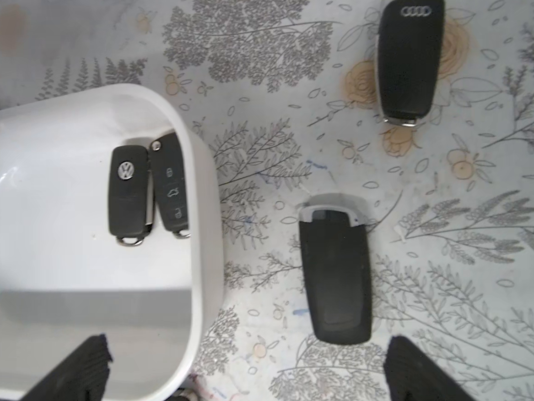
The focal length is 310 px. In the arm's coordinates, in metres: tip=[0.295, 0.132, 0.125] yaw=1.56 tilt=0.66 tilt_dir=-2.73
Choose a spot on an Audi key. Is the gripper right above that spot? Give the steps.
Audi key: at (408, 59)
Where the gripper would land: (299, 284)
Error right in the picture ~ 0.068 m
Error up in the picture ~ 0.125 m
Picture right, in the arm's axes = (cos(yaw), sin(yaw)) = (cos(1.56), sin(1.56)) = (0.011, 1.000)
Picture up, in the arm's axes = (-sin(yaw), cos(yaw)) = (-1.000, 0.011)
Move = error right * picture right + error up * picture up = 0.068 * (0.011, 1.000) + 0.125 * (-1.000, 0.011) = (-0.124, 0.069) m
New position = tip + move = (0.295, 0.132) + (-0.124, 0.069) = (0.171, 0.201) m
Length of the move = sqrt((-0.124)**2 + 0.069**2) = 0.142 m
Lined up (within 0.02 m)? 0.142 >= 0.02, so no
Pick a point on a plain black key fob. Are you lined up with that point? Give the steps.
Plain black key fob: at (334, 269)
Where the gripper would land: (299, 284)
Error right in the picture ~ 0.024 m
Error up in the picture ~ 0.012 m
Picture right, in the arm's axes = (cos(yaw), sin(yaw)) = (cos(1.56), sin(1.56)) = (0.011, 1.000)
Picture up, in the arm's axes = (-sin(yaw), cos(yaw)) = (-1.000, 0.011)
Move = error right * picture right + error up * picture up = 0.024 * (0.011, 1.000) + 0.012 * (-1.000, 0.011) = (-0.012, 0.024) m
New position = tip + move = (0.295, 0.132) + (-0.012, 0.024) = (0.283, 0.156) m
Length of the move = sqrt((-0.012)**2 + 0.024**2) = 0.027 m
Lined up (within 0.02 m)? 0.027 >= 0.02, so no
